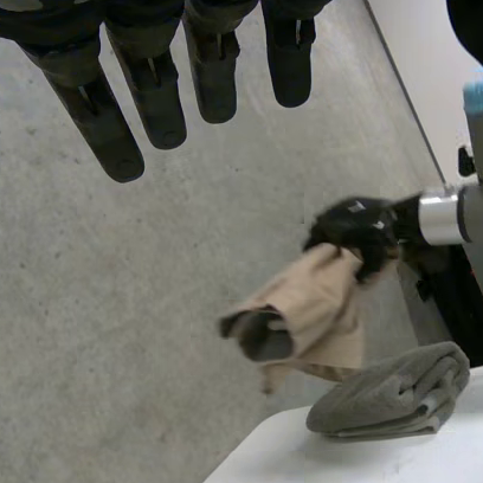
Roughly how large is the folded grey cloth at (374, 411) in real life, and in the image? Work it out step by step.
Physical span ≈ 24.0 cm
Endpoints: (321, 434), (469, 372)
Span in the image = √((469 - 321)² + (434 - 372)²) = 160 px
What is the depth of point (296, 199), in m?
1.339
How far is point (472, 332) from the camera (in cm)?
195.1
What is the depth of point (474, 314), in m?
1.926
